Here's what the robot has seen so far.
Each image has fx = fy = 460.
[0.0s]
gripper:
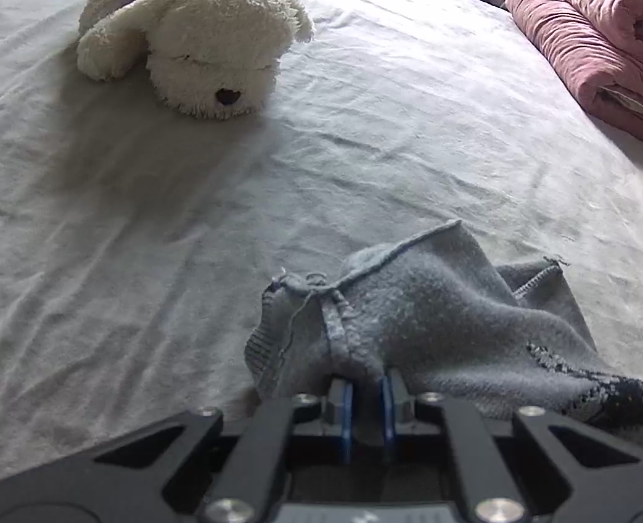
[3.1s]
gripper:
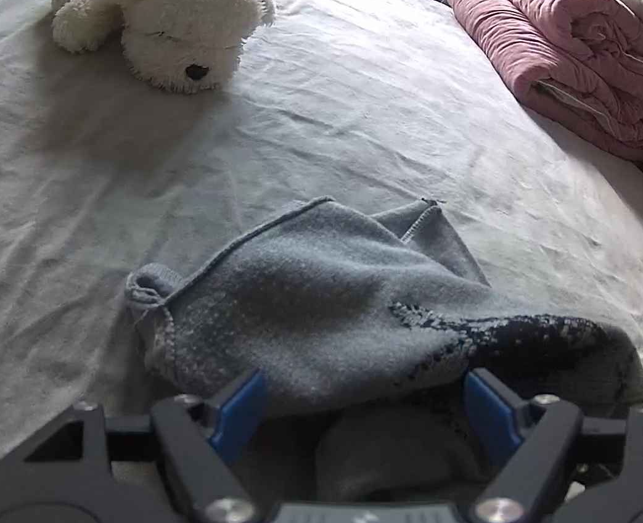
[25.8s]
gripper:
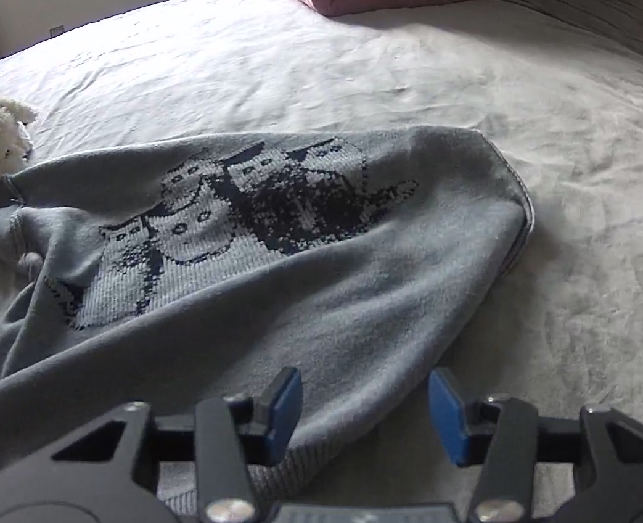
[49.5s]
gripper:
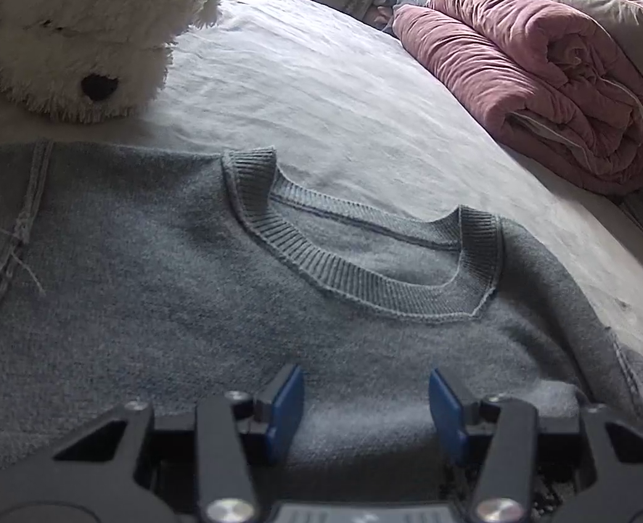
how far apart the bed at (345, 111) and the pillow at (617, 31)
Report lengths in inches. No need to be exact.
Roughly 27 in in a straight line.
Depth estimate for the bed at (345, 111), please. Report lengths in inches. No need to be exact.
I'd estimate 17 in.
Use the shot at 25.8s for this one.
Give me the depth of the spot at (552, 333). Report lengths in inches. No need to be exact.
Roughly 10 in from the viewpoint.
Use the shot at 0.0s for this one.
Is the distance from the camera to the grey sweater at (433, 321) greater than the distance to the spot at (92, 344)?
no
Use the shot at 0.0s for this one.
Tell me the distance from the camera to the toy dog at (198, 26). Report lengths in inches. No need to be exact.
Maybe 12 in.
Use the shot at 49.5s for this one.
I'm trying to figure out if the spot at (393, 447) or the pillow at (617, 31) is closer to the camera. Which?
The spot at (393, 447) is the nearer one.
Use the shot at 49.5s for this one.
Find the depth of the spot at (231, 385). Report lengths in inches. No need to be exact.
About 6 in.
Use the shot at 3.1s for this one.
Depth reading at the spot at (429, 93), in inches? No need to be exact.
It's 24 in away.
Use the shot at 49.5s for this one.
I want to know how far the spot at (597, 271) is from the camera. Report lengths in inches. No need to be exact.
Roughly 18 in.
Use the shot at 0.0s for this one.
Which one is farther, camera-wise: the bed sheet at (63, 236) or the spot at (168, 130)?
The spot at (168, 130) is deeper.
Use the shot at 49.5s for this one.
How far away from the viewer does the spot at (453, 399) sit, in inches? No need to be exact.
That's 4 in.
